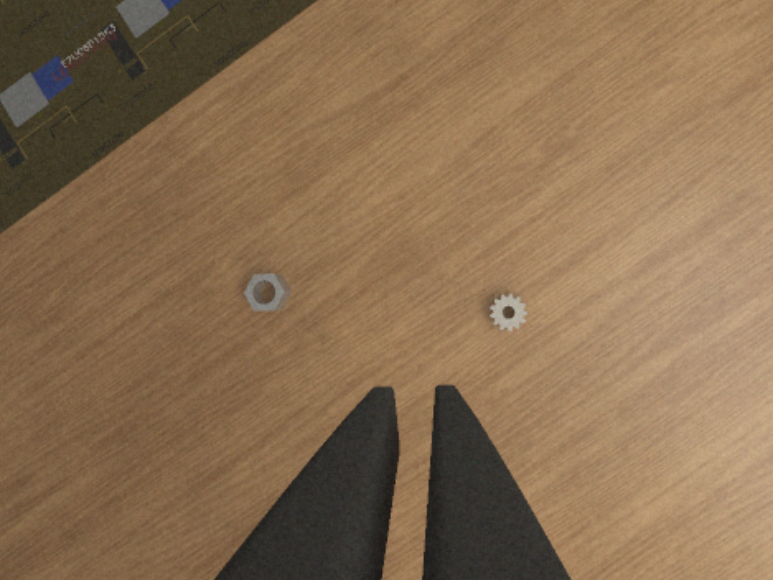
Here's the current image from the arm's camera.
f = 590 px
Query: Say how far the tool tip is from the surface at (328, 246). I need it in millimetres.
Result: Approximately 338 millimetres.
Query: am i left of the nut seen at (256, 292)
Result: No.
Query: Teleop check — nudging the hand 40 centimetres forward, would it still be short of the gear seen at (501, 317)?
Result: No.
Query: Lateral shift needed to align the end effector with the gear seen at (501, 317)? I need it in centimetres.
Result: 3.2 centimetres right.
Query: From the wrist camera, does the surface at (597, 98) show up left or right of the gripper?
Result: Right.
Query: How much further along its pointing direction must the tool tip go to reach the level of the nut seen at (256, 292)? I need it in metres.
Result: Approximately 0.285 metres.
